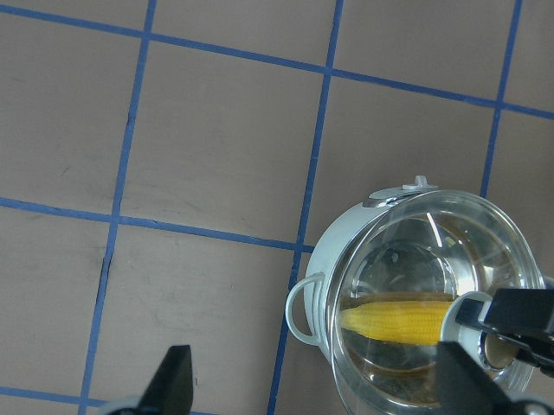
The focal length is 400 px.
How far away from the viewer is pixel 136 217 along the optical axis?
51.6cm

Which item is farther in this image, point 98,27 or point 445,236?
point 98,27

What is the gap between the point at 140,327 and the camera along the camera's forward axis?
0.517 metres

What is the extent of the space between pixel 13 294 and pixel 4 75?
27.6 centimetres

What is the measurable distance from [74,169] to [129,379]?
0.280m

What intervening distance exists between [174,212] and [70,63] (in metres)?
0.230

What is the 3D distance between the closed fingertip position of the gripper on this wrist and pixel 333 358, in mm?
258

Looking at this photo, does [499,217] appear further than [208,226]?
No

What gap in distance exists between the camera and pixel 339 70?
536 mm

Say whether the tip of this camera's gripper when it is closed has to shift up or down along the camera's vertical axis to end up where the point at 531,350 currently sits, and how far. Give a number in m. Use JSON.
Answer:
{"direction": "down", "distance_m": 0.040}

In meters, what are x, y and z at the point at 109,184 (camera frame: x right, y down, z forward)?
(-0.219, -0.028, 0.513)

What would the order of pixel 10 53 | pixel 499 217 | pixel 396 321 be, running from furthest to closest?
1. pixel 10 53
2. pixel 396 321
3. pixel 499 217

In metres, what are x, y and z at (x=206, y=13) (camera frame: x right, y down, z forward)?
(-0.097, -0.252, 0.521)

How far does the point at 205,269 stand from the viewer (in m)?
0.523

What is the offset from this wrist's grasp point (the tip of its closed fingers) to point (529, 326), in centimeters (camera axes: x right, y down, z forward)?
(13.9, 1.4, 8.1)

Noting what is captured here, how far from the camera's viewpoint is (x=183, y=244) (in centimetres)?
52.1

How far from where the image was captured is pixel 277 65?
0.529m

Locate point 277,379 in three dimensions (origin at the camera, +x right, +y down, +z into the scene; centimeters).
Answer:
(-0.4, 23.1, 53.2)

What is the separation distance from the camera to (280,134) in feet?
1.739

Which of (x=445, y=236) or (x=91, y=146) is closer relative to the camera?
(x=445, y=236)

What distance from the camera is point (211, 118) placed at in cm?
52.2

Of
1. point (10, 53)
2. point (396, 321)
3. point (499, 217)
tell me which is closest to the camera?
point (499, 217)

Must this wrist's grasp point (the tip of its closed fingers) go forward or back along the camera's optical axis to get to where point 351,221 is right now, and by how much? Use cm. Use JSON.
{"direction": "forward", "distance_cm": 28.5}

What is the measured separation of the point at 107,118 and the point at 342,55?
317mm

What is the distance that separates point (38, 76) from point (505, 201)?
2.105ft

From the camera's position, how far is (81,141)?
50.9 cm

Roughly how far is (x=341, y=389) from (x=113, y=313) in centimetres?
30.0
